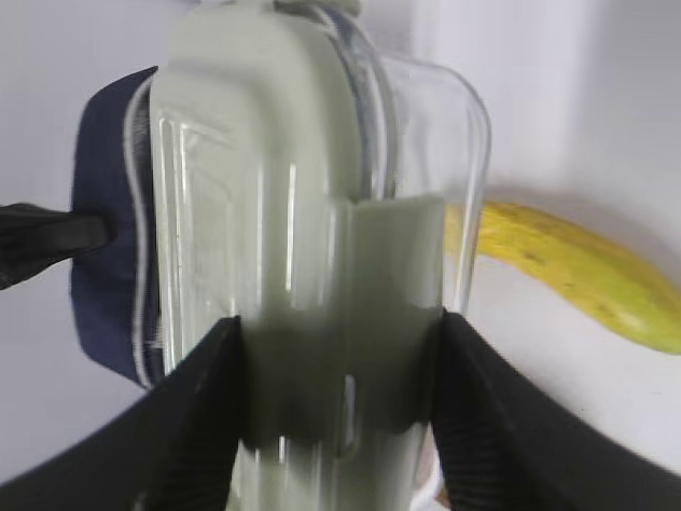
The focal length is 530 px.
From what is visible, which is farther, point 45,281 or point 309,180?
point 45,281

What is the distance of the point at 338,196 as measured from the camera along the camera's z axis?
0.293ft

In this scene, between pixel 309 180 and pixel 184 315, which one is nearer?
pixel 309 180

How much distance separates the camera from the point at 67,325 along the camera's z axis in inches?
30.38

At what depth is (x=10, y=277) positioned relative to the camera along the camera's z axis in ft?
1.223

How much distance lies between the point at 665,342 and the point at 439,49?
0.829 ft

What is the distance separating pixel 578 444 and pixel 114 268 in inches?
15.64

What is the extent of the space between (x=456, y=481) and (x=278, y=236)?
55mm

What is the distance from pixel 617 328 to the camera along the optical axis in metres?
0.255

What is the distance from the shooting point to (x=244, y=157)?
104 mm

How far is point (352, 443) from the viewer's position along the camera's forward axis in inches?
4.16

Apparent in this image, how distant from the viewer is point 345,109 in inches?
3.50

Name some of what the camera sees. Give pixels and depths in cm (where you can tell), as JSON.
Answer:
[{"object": "sage-green lid", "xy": [264, 212], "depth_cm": 9.9}, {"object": "clear wall", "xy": [439, 159]}]

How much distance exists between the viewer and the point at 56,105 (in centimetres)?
73.6

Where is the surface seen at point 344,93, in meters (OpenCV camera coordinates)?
(0.001, -0.028, 0.090)

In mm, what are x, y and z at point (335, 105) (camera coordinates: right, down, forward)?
(-1, -26, 89)

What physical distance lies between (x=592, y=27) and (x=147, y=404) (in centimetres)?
30.2
